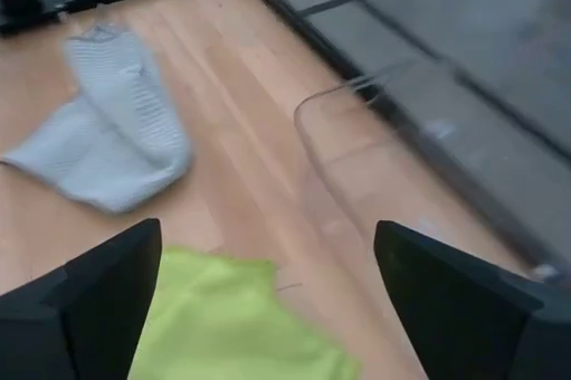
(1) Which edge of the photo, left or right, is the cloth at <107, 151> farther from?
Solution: right
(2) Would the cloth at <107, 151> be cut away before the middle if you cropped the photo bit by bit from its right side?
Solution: no
